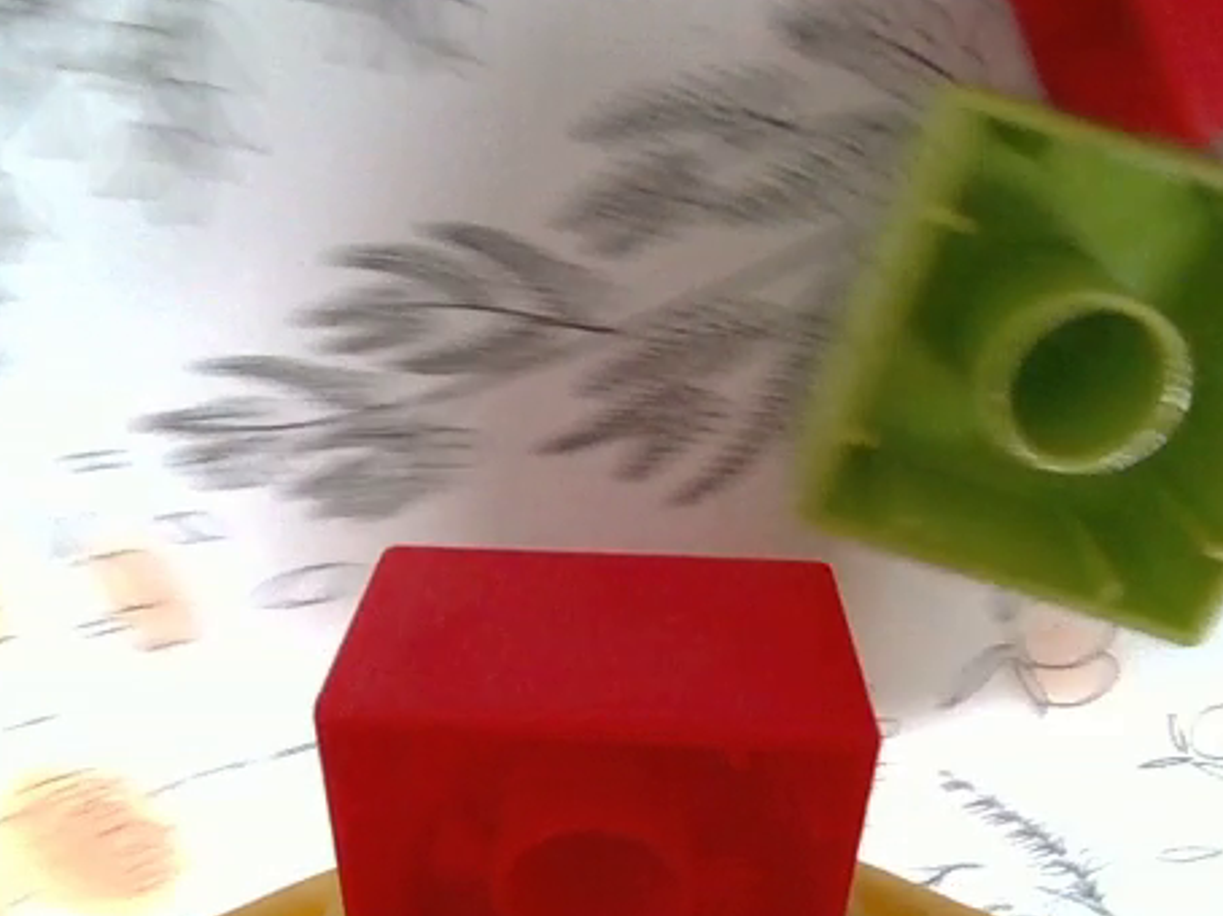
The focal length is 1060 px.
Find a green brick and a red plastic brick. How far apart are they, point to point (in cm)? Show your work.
Green brick: pixel (1111, 338), depth ~ 7.4 cm
Red plastic brick: pixel (602, 761), depth ~ 5.8 cm
Difference across the image ~ 4.5 cm
Depth difference = 7.4 - 5.8 = 1.6 cm
Distance = sqrt(difference across the image**2 + depth difference**2) = sqrt(4.5**2 + 1.6**2) = 4.8 cm
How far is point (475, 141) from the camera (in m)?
0.093
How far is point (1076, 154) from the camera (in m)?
0.072
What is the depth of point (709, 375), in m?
0.098
